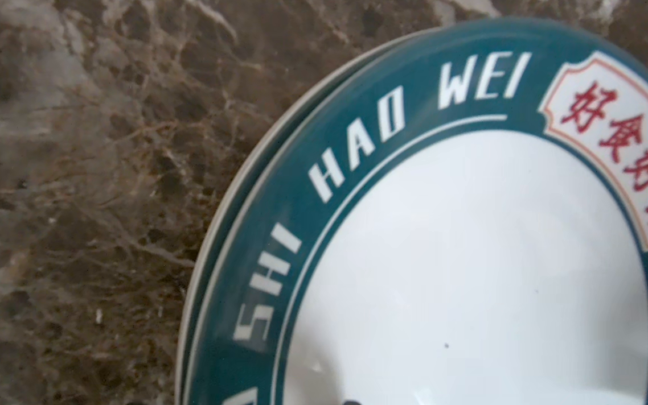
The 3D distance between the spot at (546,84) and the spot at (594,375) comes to 8.8 cm.
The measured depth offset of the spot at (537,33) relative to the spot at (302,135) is 3.0 cm.
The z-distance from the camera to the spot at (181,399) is 7.6 cm.
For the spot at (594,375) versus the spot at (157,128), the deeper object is the spot at (594,375).
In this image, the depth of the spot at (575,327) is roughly 13.8 cm.
